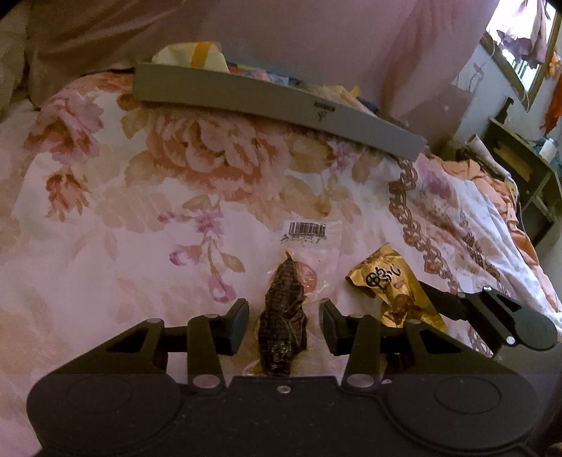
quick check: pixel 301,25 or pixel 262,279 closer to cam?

pixel 262,279

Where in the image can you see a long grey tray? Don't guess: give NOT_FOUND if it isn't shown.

281,102

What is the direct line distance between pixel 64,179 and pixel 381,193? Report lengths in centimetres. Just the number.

37

